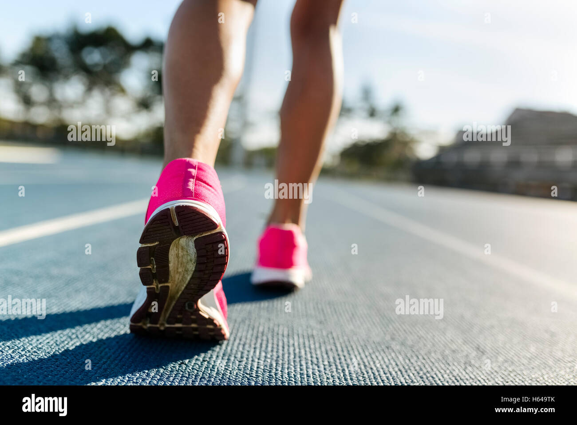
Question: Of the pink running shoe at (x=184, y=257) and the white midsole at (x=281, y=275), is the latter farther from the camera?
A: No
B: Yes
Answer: B

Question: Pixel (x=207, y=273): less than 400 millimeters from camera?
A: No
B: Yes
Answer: A

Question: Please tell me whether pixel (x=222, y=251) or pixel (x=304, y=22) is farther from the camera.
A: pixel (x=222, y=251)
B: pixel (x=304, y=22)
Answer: B

